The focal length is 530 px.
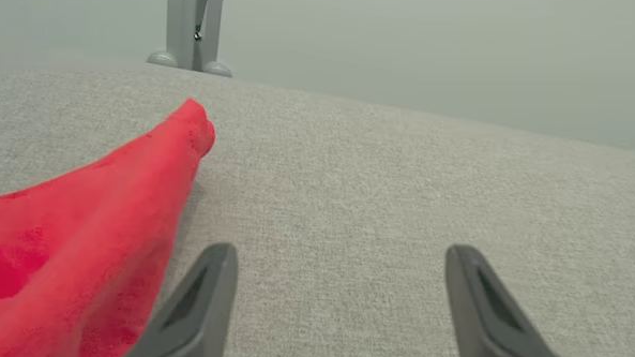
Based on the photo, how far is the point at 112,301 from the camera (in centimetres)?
15.4

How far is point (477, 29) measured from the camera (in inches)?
26.44

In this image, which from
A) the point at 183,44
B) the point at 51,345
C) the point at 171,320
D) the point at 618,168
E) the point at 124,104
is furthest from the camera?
the point at 183,44

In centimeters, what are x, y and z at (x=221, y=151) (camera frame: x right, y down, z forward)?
(-5.0, -1.4, 27.9)

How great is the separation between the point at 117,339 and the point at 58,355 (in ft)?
0.13

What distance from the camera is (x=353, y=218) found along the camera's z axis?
9.80 inches

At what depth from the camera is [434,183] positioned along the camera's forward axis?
0.965 ft

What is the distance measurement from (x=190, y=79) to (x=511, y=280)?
0.24m

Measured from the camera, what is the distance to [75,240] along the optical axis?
140mm

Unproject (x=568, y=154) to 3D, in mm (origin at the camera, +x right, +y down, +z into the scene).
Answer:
(189, -18, 396)

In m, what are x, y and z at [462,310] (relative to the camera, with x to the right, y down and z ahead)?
(0.025, 0.023, 0.090)

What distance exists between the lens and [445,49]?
68.3 cm

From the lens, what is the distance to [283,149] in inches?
11.57

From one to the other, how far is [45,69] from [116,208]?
230mm

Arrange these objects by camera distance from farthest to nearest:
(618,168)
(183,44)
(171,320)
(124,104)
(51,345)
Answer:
(183,44) → (618,168) → (124,104) → (51,345) → (171,320)

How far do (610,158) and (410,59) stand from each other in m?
0.33

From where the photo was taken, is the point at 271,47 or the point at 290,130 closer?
the point at 290,130

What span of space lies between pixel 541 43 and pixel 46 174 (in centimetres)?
62.9

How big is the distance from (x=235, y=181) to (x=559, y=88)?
1.982ft

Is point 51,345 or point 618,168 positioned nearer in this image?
point 51,345

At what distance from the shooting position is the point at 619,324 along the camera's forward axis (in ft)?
0.74

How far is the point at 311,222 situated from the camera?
24.0cm
